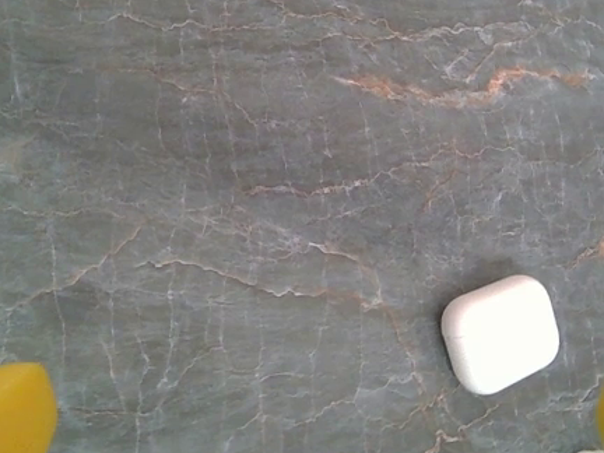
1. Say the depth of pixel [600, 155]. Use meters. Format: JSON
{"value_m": 0.318}
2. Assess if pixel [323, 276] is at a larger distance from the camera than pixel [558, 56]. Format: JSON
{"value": false}
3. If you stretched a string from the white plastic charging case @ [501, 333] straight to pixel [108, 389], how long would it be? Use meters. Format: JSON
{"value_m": 0.163}
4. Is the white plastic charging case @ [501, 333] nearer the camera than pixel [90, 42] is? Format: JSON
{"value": false}
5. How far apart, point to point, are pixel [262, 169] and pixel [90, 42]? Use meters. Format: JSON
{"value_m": 0.083}
